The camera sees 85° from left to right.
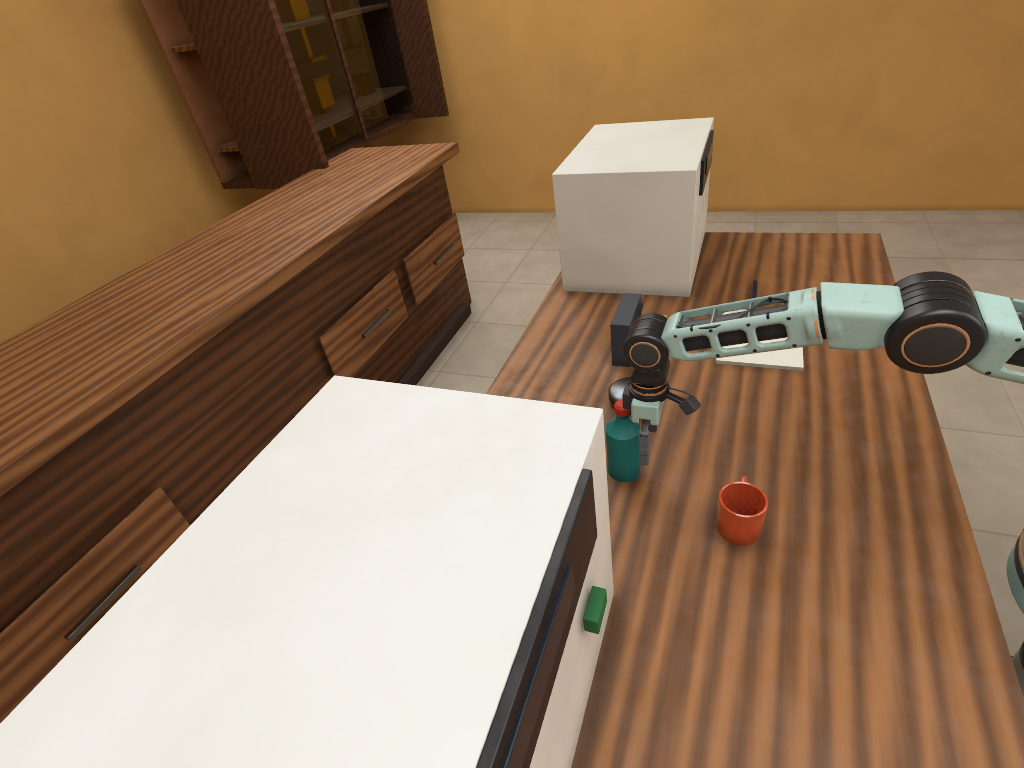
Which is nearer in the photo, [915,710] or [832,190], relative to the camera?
[915,710]

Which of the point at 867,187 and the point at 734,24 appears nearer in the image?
the point at 734,24

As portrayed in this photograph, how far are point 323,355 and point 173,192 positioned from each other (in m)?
1.84

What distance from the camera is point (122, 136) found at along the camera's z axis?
296.0 centimetres

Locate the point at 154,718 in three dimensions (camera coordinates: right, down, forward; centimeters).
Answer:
(-30.4, 28.4, 47.1)

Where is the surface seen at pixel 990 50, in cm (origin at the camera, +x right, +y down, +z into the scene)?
(264.7, -184.5, 306.7)

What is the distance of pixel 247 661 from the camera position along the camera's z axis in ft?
1.64

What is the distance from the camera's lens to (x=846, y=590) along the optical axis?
901mm

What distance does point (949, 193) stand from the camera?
3.54m

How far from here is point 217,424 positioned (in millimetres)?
1851

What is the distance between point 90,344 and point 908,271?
12.455 ft

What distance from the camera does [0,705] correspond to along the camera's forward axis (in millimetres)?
1324

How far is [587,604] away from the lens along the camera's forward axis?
72.1cm

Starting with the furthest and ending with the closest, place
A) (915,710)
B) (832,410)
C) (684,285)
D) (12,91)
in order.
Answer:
(12,91)
(684,285)
(832,410)
(915,710)

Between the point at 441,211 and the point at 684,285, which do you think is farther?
the point at 441,211

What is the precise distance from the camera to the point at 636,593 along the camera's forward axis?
949mm

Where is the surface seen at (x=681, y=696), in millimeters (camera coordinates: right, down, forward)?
(248, 458, 812)

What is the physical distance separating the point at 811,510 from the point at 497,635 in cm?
78.7

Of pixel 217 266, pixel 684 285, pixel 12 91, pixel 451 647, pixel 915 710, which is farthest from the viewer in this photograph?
pixel 12 91

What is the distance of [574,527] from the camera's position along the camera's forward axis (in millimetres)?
571

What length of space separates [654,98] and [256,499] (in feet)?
13.03

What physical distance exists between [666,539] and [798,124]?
359.5 cm

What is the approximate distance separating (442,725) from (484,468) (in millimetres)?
274
